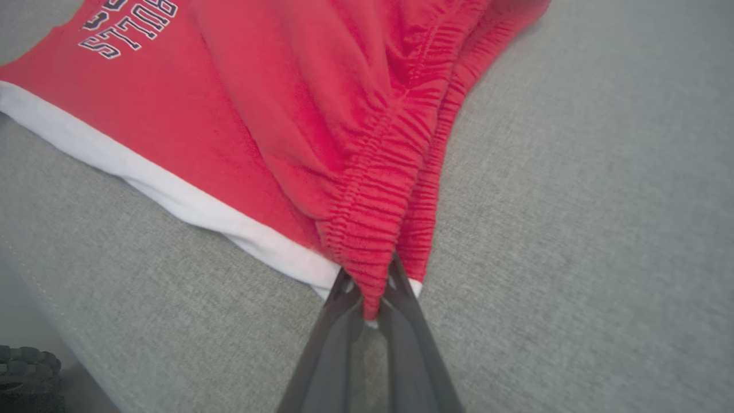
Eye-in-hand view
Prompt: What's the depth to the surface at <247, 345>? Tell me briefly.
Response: 9.8 centimeters or so.

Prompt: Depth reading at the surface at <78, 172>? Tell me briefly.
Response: Estimated at 13.9 centimeters.

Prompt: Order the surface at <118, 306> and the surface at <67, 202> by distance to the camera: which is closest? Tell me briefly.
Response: The surface at <118, 306>, by the look of it.

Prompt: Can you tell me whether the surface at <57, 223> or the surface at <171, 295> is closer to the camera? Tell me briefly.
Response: The surface at <171, 295> is the nearer one.

